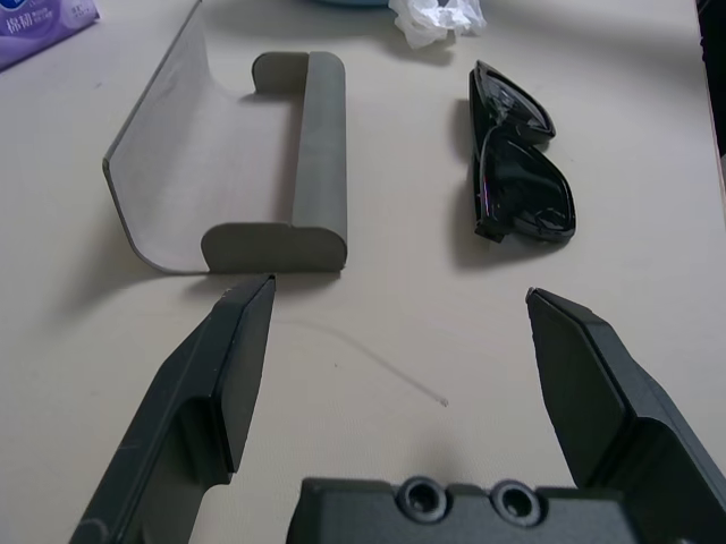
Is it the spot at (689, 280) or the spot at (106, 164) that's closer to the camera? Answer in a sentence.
Depth-wise, of the spot at (689, 280) and the spot at (106, 164), the nearer is the spot at (106, 164).
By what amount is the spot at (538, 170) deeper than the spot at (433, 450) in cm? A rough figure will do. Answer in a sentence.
From the viewpoint, the spot at (538, 170) is farther than the spot at (433, 450) by approximately 8 cm.
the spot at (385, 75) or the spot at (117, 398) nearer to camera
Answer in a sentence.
Of the spot at (117, 398) and the spot at (385, 75), the one nearer the lens is the spot at (117, 398).
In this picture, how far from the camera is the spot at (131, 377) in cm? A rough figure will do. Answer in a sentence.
In camera coordinates, the spot at (131, 377) has a depth of 16 cm.
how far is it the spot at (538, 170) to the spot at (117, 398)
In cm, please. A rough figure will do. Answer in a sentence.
Measured in 3D, the distance from the spot at (538, 170) to the spot at (117, 398) is 21 cm.
